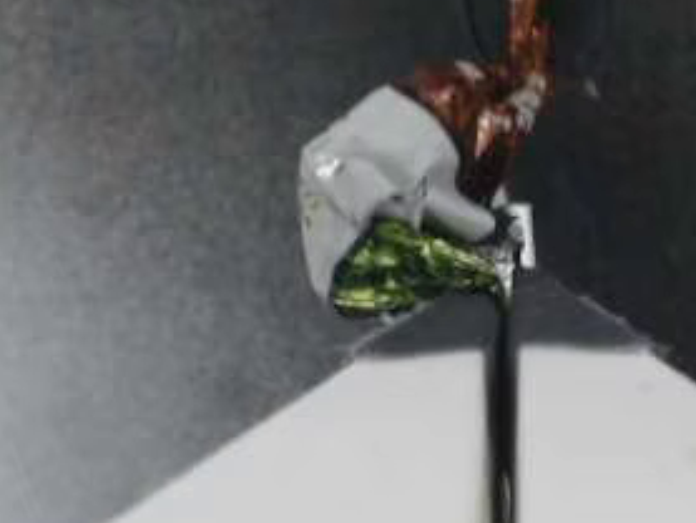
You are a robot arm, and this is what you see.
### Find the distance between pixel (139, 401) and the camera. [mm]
approximately 363mm

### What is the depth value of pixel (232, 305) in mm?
approximately 367mm

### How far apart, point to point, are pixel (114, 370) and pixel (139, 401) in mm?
approximately 9mm

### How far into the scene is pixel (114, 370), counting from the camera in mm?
approximately 366mm

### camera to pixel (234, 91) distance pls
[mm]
approximately 385mm

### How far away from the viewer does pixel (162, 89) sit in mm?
approximately 388mm

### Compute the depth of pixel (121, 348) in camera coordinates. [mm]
approximately 368mm

